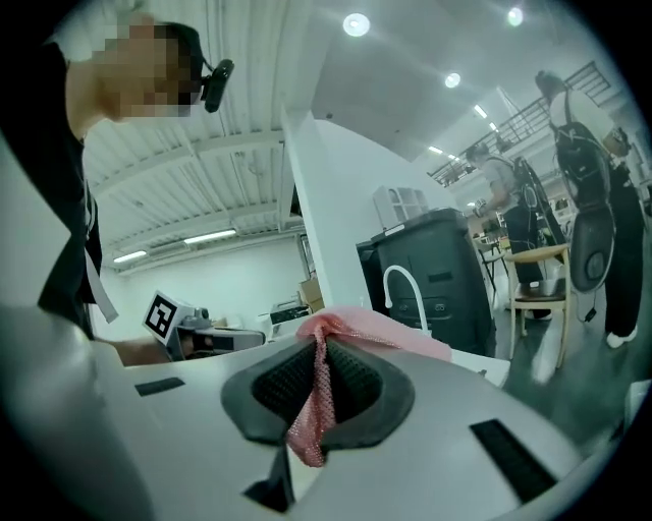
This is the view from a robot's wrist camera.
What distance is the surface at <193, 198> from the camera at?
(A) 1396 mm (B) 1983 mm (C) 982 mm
(B) 1983 mm

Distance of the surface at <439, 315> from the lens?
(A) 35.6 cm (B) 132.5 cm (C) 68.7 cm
(C) 68.7 cm

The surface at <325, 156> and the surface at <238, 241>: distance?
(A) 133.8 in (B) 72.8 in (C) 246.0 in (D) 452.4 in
(A) 133.8 in

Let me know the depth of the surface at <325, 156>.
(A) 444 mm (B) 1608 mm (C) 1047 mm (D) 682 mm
(C) 1047 mm

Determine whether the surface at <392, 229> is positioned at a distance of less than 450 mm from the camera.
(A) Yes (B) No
(B) No

